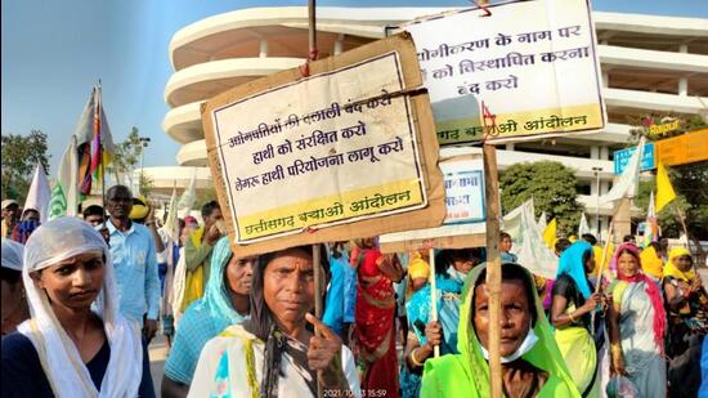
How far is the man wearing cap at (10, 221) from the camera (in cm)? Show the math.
Opposite edges: (10, 199), (10, 238)
Actual span ≈ 35.0 cm
Span in the image = 238 − 199 = 39 px
Focal length ≈ 700 px
Distance from the camera = focal length × actual span ÷ span in the image = 700 × 35.0 ÷ 39 = 628.2 cm
